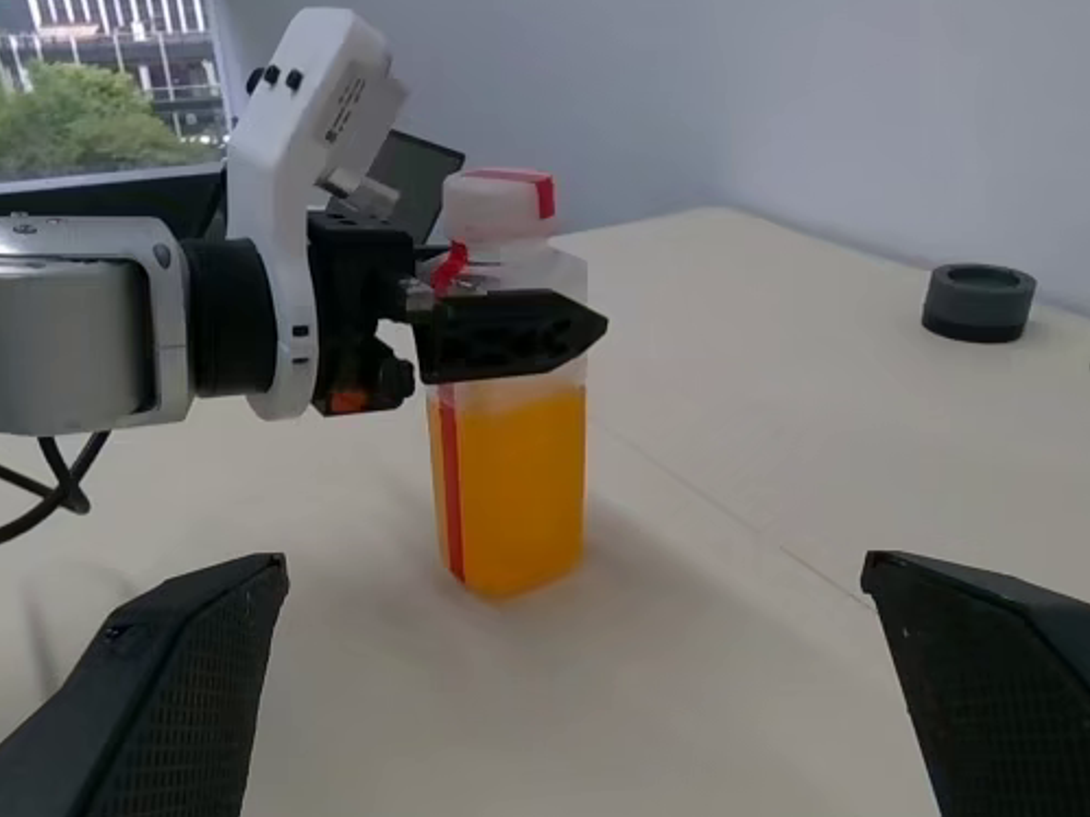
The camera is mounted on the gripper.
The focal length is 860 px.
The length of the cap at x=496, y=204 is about 4 cm.
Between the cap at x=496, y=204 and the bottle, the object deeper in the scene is the bottle.
